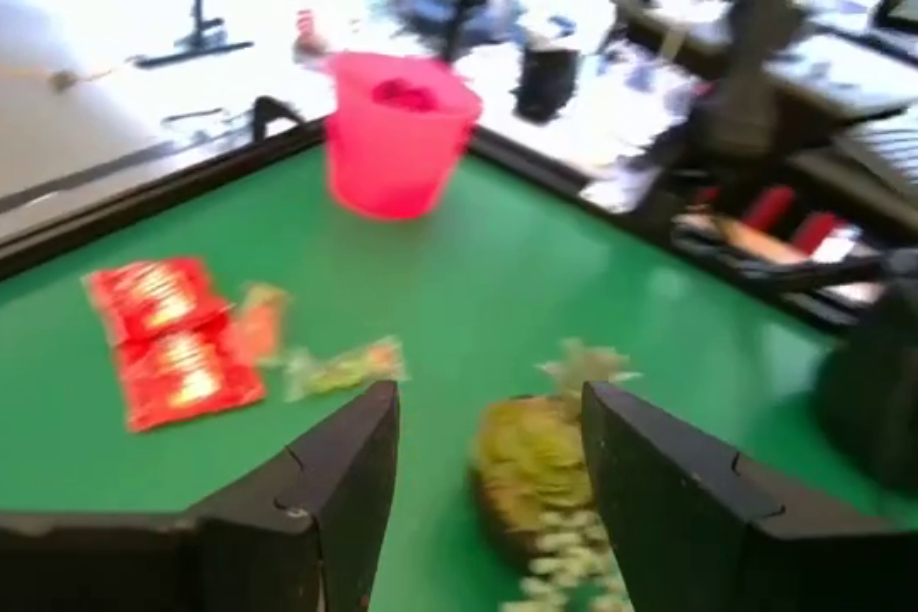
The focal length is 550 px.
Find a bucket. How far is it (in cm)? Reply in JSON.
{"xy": [402, 124], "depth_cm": 45.8}
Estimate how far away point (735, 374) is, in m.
0.486
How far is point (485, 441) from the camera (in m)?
0.280
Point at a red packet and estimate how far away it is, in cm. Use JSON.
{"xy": [186, 376], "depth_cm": 34.0}
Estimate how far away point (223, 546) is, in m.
0.043
